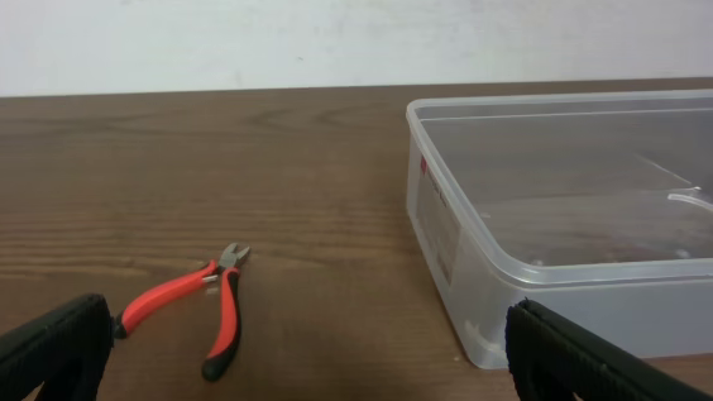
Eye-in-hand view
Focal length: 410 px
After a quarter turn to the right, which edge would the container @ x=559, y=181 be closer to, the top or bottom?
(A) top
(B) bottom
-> B
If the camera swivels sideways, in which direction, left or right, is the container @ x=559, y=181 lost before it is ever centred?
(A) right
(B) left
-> B
